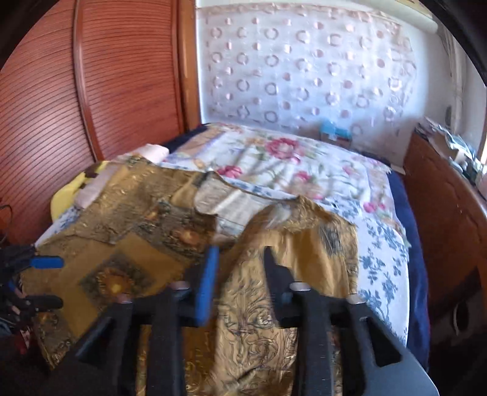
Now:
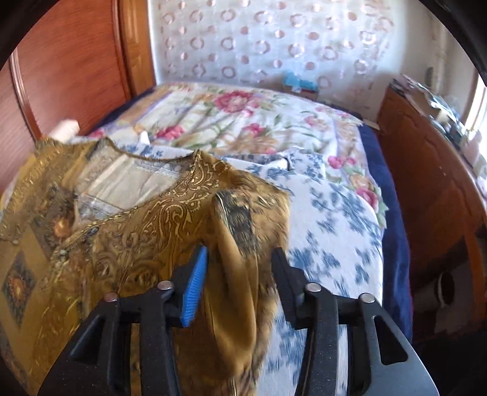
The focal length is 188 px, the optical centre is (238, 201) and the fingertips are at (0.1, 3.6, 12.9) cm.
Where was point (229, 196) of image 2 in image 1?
[326, 226]
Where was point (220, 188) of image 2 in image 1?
[319, 221]
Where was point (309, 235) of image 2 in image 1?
[368, 249]
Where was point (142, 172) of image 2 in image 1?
[261, 205]
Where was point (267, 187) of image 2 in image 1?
[345, 222]
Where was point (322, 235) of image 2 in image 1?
[375, 249]
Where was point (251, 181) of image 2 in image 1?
[337, 218]
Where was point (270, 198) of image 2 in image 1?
[350, 228]
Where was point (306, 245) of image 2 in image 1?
[367, 254]
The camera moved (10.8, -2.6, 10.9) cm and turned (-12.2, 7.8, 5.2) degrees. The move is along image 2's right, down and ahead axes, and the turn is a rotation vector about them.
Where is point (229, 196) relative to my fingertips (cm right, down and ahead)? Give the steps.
Match in image 1: (326, 226)
Lens distortion: too large to triangulate
Depth by eye ~ 14.6 cm
Right of the camera = (x - centre x) * depth / focal length = (229 - 238) * 14.6 / 188 = -0.7 cm
Down from the camera = (y - centre y) * depth / focal length = (196 - 201) * 14.6 / 188 = -0.4 cm
From the fingertips = (right, down, depth) - fingertips = (-0.7, -0.4, 14.6) - (0.1, 3.6, 12.9) = (-0.8, -4.0, 1.7) cm
Between the fingers? no
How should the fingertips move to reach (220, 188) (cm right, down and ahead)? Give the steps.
Match in image 1: (319, 221)
Lens distortion: too large to triangulate
Depth by eye ~ 17.9 cm
Right of the camera = (x - centre x) * depth / focal length = (220 - 238) * 17.9 / 188 = -1.7 cm
Down from the camera = (y - centre y) * depth / focal length = (188 - 201) * 17.9 / 188 = -1.2 cm
From the fingertips = (right, down, depth) - fingertips = (-1.7, -1.2, 17.9) - (0.1, 3.6, 12.9) = (-1.8, -4.8, 5.0) cm
Between the fingers? no
